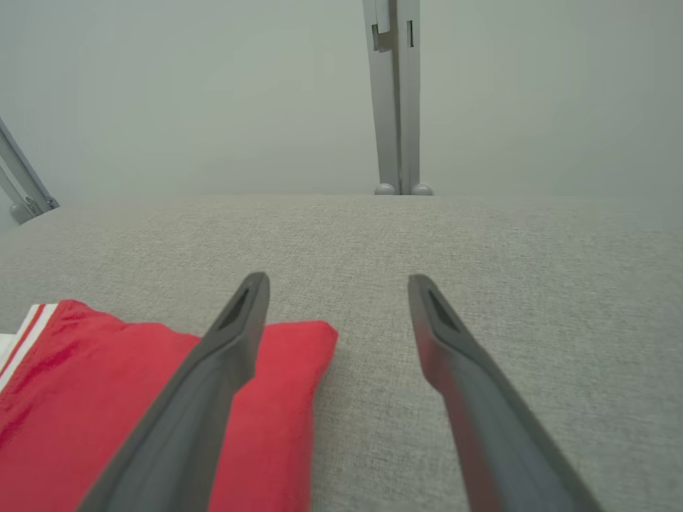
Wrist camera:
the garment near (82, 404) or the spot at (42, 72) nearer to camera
the garment near (82, 404)
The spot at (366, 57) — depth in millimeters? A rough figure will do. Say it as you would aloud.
five hundred fifty-seven millimetres
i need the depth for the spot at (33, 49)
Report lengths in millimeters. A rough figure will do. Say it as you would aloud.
six hundred eighty-nine millimetres
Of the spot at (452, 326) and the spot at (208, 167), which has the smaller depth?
the spot at (452, 326)
